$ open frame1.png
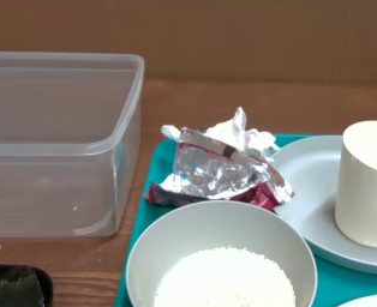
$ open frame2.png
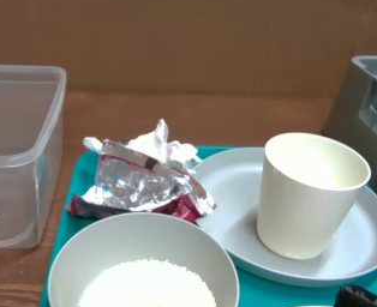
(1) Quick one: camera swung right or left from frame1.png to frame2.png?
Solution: Right
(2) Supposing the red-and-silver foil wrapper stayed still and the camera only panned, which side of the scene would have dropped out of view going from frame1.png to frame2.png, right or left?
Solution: Left
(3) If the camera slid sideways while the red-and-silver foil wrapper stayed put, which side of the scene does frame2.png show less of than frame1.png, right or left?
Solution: Left
